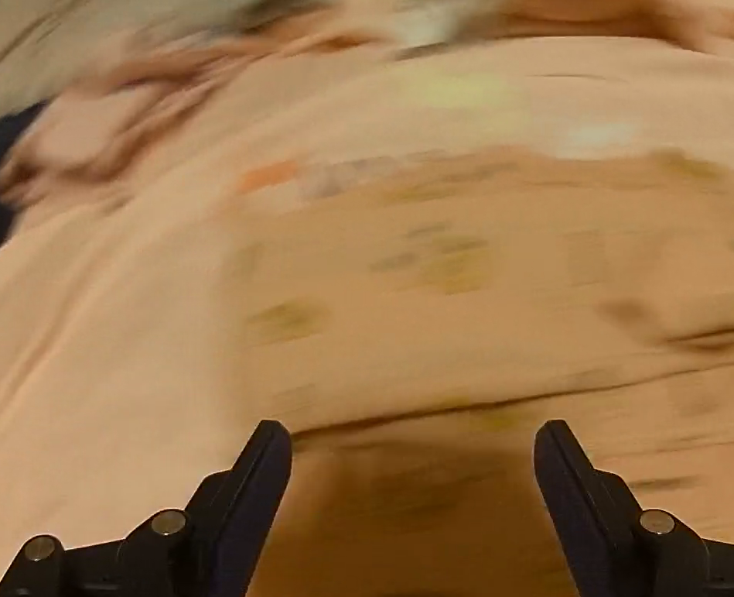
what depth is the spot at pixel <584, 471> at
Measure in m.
About 0.086m.
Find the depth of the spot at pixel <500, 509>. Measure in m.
About 0.165m.
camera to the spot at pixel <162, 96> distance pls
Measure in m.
About 0.373m.
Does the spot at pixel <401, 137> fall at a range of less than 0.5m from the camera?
Yes.
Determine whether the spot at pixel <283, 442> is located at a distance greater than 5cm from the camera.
Yes.
